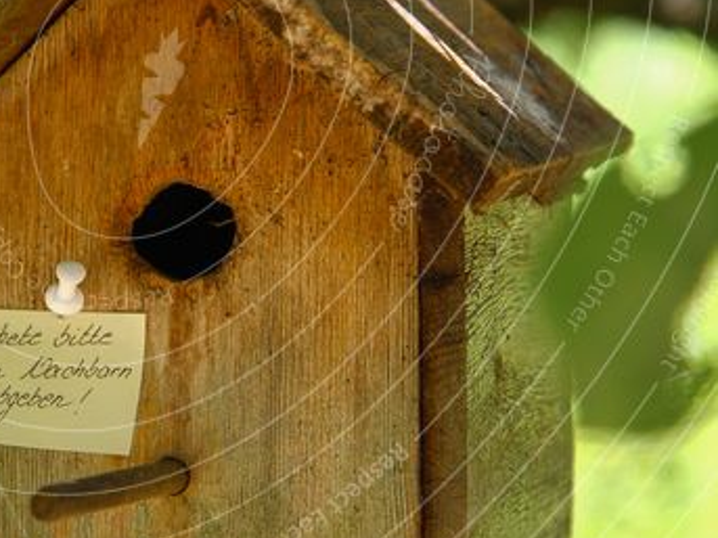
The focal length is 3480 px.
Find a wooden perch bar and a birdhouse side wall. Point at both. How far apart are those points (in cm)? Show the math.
Wooden perch bar: pixel (111, 490), depth ≈ 94.6 cm
Birdhouse side wall: pixel (488, 415), depth ≈ 99.5 cm
Difference across the image ≈ 10.8 cm
Depth difference = 99.5 - 94.6 = 4.9 cm
Distance = √(difference across the image² + depth difference²) = √(10.8² + 4.9²) = 11.9 cm
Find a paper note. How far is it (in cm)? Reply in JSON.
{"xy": [42, 379], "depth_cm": 98.2}
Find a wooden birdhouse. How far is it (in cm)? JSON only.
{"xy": [218, 262], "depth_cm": 97.5}
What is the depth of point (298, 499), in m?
0.96
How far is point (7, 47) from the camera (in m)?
0.98
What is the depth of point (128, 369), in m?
0.98
